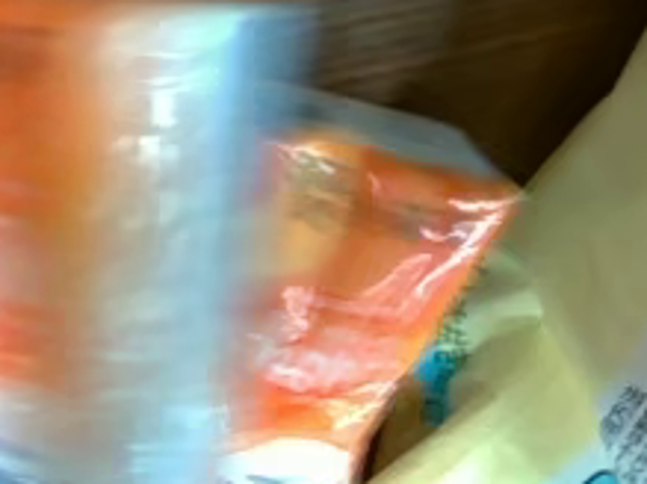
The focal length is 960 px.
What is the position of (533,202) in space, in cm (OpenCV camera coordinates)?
(3.8, -0.7, 17.8)

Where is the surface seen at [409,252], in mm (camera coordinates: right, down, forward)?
(13, 2, 146)

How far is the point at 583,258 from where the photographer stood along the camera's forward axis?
0.554 feet

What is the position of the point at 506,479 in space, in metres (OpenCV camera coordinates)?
(0.033, 0.044, 0.175)

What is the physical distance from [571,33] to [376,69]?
36 mm

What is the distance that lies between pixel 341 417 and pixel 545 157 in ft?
0.219

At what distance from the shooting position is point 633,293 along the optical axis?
6.36 inches

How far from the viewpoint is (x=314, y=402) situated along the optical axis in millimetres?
153

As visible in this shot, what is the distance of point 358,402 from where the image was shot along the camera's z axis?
156 millimetres

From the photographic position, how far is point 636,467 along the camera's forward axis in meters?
0.166

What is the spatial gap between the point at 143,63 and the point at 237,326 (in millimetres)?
48

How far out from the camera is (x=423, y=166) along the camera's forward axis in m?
0.145

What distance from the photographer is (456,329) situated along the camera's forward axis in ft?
0.593

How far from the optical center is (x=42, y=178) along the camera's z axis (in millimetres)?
106

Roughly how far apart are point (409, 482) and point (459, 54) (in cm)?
7.7

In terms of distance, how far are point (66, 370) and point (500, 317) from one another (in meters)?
0.086

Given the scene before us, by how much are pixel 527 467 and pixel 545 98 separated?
67 mm

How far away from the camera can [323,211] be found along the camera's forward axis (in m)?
0.138
